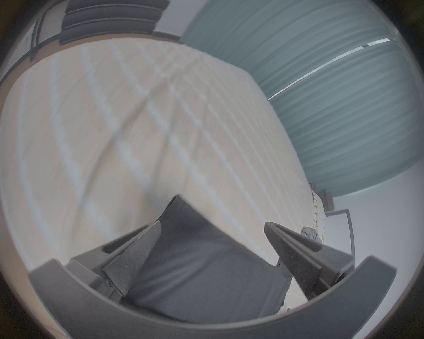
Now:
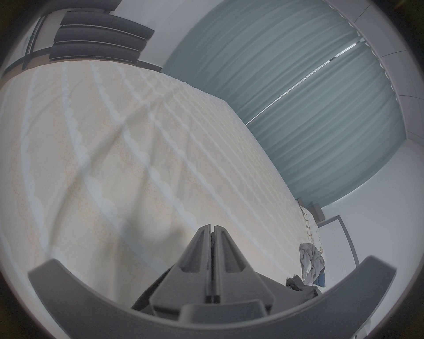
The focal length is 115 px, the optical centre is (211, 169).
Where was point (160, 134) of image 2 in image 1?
[179, 104]
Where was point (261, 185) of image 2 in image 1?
[274, 161]
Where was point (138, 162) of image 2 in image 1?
[160, 128]
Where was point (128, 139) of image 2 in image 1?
[151, 109]
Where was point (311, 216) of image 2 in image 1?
[321, 204]
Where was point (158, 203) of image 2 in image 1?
[176, 163]
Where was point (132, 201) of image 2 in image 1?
[155, 160]
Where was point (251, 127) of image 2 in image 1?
[274, 102]
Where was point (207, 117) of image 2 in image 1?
[226, 89]
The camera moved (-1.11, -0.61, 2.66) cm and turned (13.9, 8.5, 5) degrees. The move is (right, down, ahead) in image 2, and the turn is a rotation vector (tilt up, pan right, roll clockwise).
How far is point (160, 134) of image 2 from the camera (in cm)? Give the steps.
In image 1: (179, 104)
Lens distortion: too large to triangulate
Estimated depth ≈ 20.3 cm
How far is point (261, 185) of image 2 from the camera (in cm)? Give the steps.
In image 1: (274, 161)
Lens distortion: too large to triangulate
Estimated depth ≈ 45.8 cm
